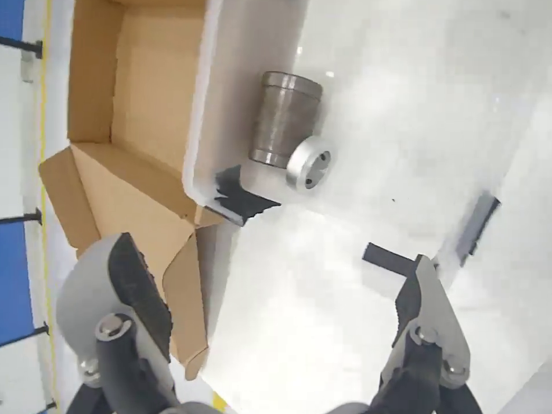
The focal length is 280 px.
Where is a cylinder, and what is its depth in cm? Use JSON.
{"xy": [288, 113], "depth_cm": 21.6}
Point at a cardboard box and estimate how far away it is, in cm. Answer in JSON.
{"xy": [136, 25], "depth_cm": 37.0}
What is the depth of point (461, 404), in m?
0.074
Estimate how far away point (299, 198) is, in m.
0.278
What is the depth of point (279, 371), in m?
0.337
